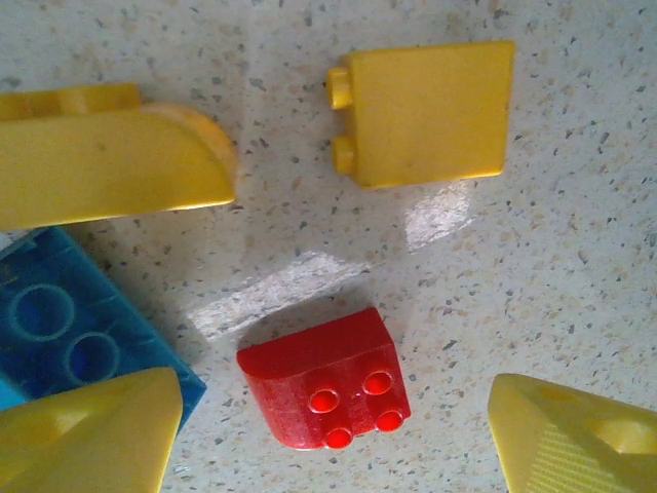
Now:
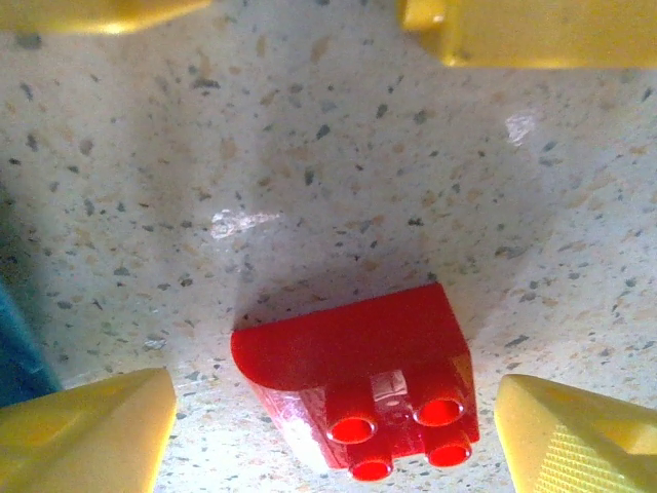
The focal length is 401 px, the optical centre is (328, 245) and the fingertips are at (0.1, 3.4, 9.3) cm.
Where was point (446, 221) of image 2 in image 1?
[383, 268]
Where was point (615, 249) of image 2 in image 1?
[491, 272]
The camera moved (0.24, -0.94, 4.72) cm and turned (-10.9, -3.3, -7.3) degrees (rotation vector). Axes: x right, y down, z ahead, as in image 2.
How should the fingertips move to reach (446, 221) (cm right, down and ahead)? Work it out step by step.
In image 1: (383, 268)
Lens distortion: small
Without the rotation = (383, 268) rotated by (10.9, 3.3, 7.3) degrees = (409, 200)
Parallax in x = 409 - 446 = -37 px
Pixels from centre = 409 - 328 = 81 px
Depth = (focal length · move right - pixels from centre · move ahead) / parallax = (401 · 0.24 - 81 · 4.72) / (-37) = (96.24 - 382.32) / (-37) = -286.08 / (-37) = 7.7 cm
Right of the camera = (x - centre x) · depth / focal length = (446 - 328) · 7.7 / 401 = 2.3 cm
Down from the camera = (y - centre y) · depth / focal length = (221 - 245) · 7.7 / 401 = -0.5 cm
Offset = (right, down, depth) - fingertips = (2.3, -0.5, 7.7) - (0.1, 3.4, 9.3) = (2.2, -3.9, -1.6) cm
Would the fingertips close on that exact spot? no
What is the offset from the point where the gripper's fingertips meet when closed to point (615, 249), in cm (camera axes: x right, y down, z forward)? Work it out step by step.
In image 1: (491, 272)
Lens distortion: small
Without the rotation = (491, 272) rotated by (10.9, 3.3, 7.3) degrees = (519, 218)
Parallax in x = 519 - 615 = -96 px
Pixels from centre = 519 - 328 = 191 px
Depth = (focal length · move right - pixels from centre · move ahead) / parallax = (401 · 0.24 - 191 · 4.72) / (-96) = (96.24 - 901.52) / (-96) = -805.28 / (-96) = 8.4 cm
Right of the camera = (x - centre x) · depth / focal length = (615 - 328) · 8.4 / 401 = 6.0 cm
Down from the camera = (y - centre y) · depth / focal length = (249 - 245) · 8.4 / 401 = 0.1 cm
Offset = (right, down, depth) - fingertips = (6.0, 0.1, 8.4) - (0.1, 3.4, 9.3) = (5.9, -3.3, -0.9) cm
Would the fingertips close on that exact spot? no
